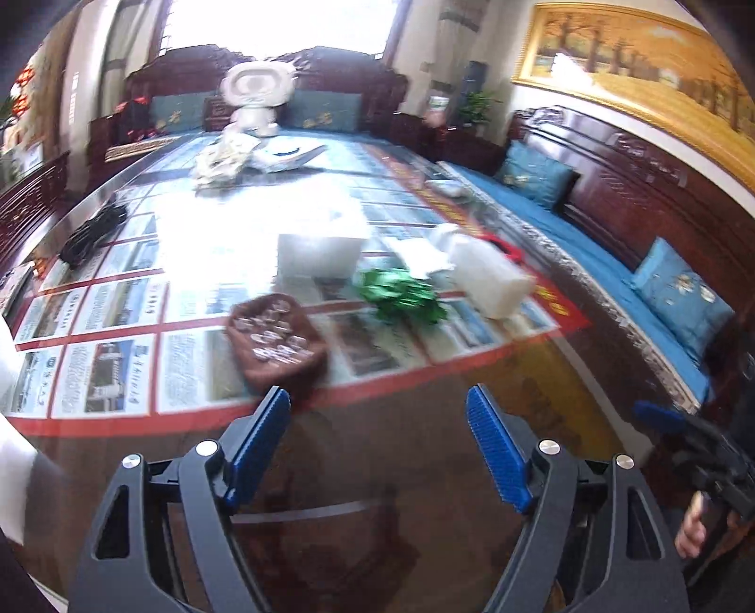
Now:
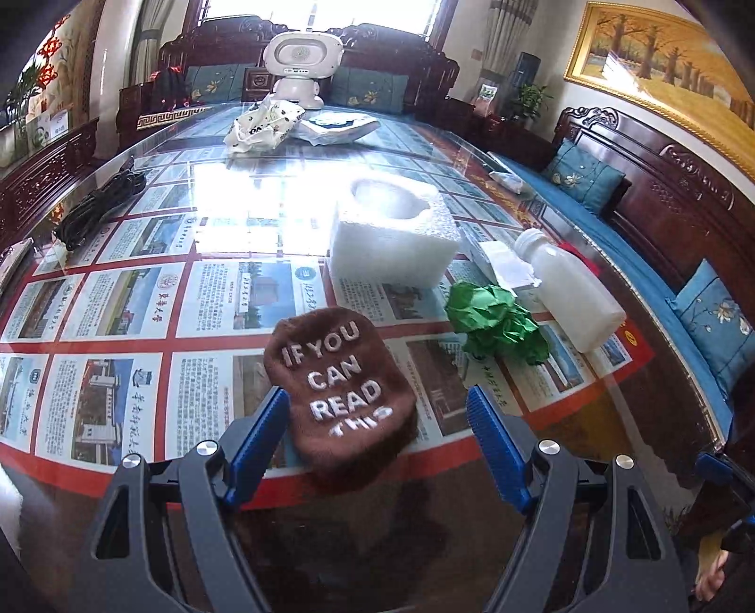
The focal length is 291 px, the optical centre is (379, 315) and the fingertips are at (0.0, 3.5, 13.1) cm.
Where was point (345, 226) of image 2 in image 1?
[281, 237]
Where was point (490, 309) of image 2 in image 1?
[391, 285]
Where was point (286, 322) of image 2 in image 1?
[238, 305]
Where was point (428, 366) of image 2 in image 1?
[344, 331]
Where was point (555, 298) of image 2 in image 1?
[466, 278]
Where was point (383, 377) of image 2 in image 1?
[304, 335]
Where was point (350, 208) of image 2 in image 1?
[290, 224]
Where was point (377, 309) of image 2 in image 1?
[309, 295]
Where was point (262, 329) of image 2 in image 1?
[226, 313]
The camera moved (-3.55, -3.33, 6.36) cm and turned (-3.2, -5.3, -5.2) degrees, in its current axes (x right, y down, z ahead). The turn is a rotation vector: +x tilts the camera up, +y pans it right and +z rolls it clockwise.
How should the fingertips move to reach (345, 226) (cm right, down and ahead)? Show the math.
Same point in image 1: (281, 237)
Lens distortion: too large to triangulate
Depth ≈ 17.2 cm
Right of the camera ≈ -2.1 cm
Down from the camera ≈ -5.4 cm
From the fingertips = (right, down, depth) − fingertips = (-2.1, -5.4, 17.2) − (0.0, 3.5, 13.1) = (-2.1, -8.9, 4.1) cm
Is that point where the fingertips would close? no
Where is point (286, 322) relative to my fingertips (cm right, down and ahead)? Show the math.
Same point in image 1: (238, 305)
Lens distortion: too large to triangulate
Depth ≈ 15.1 cm
Right of the camera ≈ -5.0 cm
Down from the camera ≈ 0.4 cm
From the fingertips = (right, down, depth) − fingertips = (-5.0, 0.4, 15.1) − (0.0, 3.5, 13.1) = (-5.0, -3.1, 2.0) cm
Is that point where the fingertips would close? no
